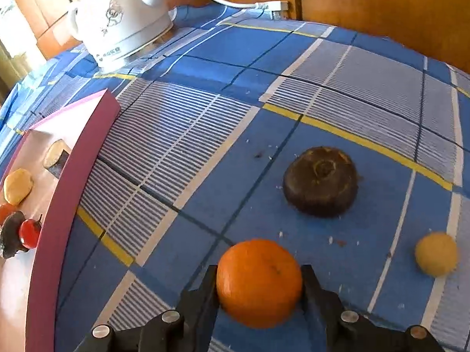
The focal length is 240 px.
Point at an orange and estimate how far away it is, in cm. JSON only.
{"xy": [259, 275], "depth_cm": 9.5}
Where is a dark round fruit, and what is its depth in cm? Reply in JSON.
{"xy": [321, 179], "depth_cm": 12.6}
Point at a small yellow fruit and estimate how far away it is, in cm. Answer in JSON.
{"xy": [435, 251], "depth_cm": 10.3}
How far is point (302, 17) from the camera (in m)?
0.288
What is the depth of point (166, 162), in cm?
16.8
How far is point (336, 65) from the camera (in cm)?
20.3
